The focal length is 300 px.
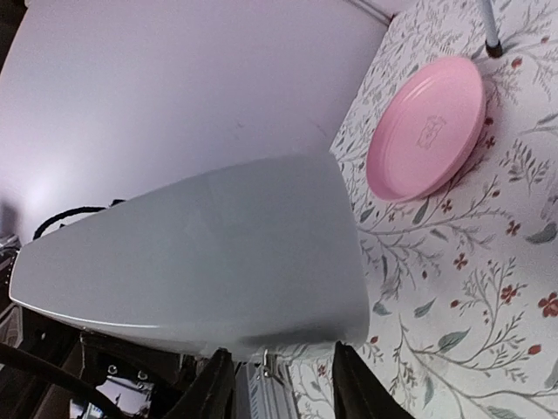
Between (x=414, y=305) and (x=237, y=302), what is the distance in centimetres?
21.0

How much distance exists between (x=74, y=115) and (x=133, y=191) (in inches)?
10.12

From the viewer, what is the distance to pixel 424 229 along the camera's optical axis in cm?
27.6

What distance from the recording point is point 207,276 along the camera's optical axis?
10.4 cm

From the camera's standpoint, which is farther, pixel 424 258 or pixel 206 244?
pixel 424 258

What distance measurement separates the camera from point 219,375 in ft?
0.255

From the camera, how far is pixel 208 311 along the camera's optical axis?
0.099m

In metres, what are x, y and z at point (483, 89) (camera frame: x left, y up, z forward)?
(-0.191, 0.111, 0.219)

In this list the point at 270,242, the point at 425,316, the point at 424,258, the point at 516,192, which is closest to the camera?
the point at 270,242

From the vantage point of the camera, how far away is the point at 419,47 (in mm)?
419

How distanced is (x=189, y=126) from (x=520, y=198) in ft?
2.144

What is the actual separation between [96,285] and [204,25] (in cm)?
68.4

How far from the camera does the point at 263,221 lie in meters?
0.109

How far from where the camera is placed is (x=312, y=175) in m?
0.116

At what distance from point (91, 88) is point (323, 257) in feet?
2.472

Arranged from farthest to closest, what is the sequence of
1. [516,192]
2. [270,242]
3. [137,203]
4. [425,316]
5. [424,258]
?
[424,258]
[425,316]
[516,192]
[137,203]
[270,242]

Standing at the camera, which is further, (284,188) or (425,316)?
(425,316)

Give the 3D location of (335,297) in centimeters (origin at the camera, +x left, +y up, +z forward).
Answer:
(-1.8, -2.9, 9.3)

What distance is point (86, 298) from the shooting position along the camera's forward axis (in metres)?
0.112

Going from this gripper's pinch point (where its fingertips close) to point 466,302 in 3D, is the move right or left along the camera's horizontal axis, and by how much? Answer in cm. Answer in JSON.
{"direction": "right", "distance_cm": 14.3}

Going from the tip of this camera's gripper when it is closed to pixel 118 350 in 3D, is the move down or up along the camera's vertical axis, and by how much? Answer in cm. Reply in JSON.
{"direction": "down", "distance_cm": 2.0}

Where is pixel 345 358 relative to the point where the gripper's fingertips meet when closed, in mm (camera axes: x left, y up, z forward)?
(-19, 6, -11)

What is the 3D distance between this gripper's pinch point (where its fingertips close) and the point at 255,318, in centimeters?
1.8

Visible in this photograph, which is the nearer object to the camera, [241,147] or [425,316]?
[425,316]

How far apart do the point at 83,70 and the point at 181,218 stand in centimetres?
72.9

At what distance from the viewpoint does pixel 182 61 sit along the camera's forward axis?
0.618 m

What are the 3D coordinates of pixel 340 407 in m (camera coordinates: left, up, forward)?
(-0.019, -0.062, 0.077)
